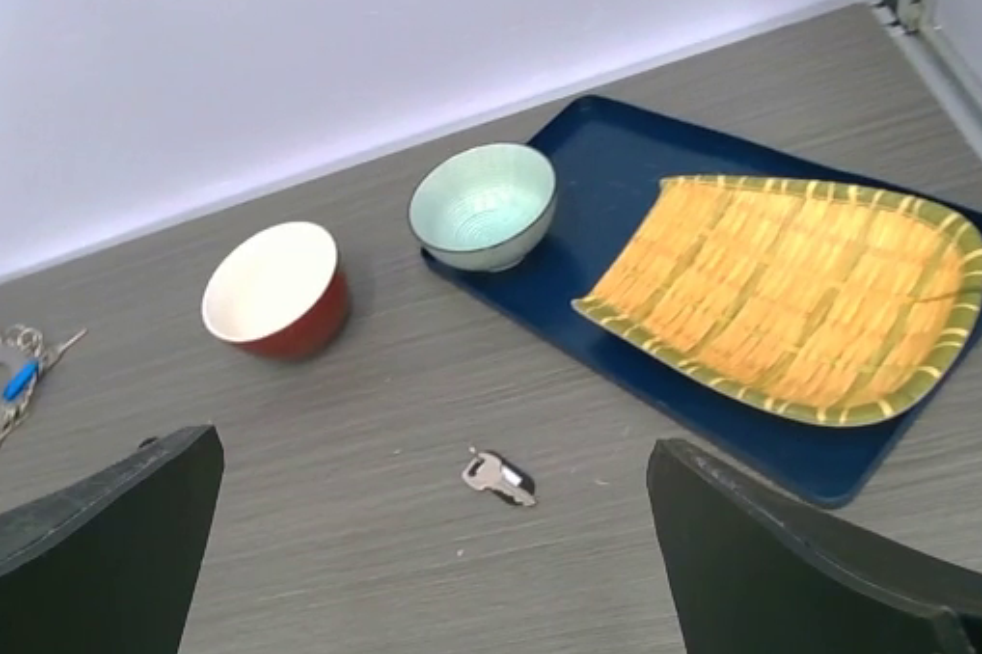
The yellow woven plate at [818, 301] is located 39.1 centimeters from the end effector's fingertips.
